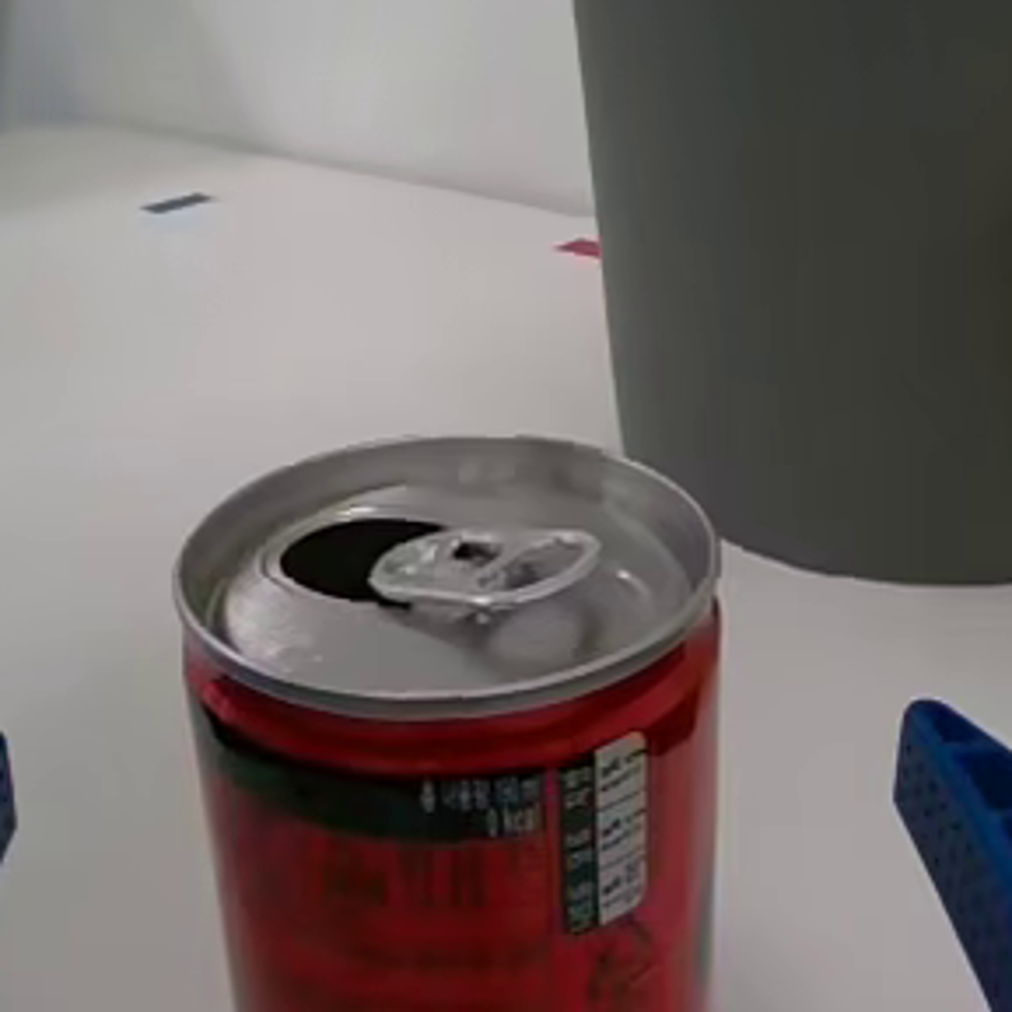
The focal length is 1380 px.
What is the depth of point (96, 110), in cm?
93.5
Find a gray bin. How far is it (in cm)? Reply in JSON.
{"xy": [919, 5], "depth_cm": 26.5}
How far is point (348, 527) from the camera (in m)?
0.141
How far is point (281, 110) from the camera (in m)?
0.802
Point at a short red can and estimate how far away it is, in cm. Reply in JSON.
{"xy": [463, 947], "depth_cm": 11.7}
